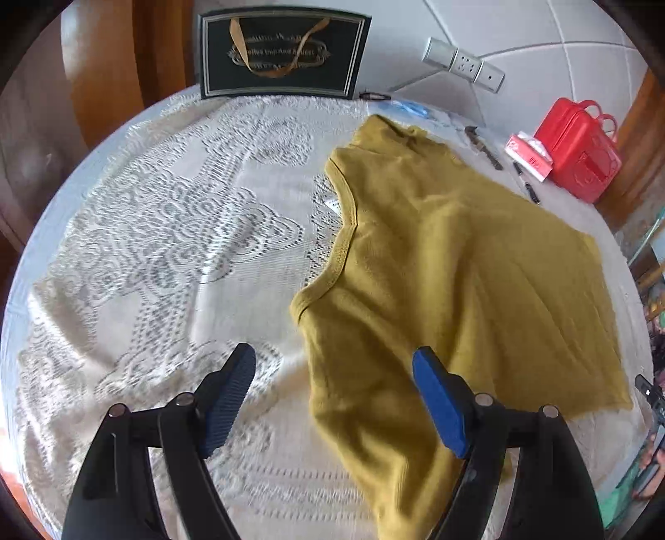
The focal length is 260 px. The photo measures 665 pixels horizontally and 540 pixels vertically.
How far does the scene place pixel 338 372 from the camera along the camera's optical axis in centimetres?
14.5

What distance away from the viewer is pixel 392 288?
0.599 ft

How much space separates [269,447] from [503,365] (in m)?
0.190

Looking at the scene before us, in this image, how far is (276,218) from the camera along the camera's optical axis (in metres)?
0.217

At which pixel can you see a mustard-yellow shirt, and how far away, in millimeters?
[449, 258], 204 millimeters

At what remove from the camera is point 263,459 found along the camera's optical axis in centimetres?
12.5

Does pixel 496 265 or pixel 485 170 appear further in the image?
pixel 485 170

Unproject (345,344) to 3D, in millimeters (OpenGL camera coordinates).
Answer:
(9, -39, -156)

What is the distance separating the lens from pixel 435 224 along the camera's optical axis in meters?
0.226

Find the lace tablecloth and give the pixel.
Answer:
[166, 233]

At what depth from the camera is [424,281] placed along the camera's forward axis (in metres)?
0.192

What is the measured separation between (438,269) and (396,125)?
0.219 meters

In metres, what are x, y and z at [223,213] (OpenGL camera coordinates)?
(-0.098, 0.061, -0.212)

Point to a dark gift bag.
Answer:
[283,52]

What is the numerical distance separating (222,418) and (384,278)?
0.478 feet

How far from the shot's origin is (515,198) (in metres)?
0.313

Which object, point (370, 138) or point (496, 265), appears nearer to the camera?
point (496, 265)

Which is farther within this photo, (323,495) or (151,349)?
(151,349)

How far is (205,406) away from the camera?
6.6cm

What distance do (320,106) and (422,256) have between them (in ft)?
1.041
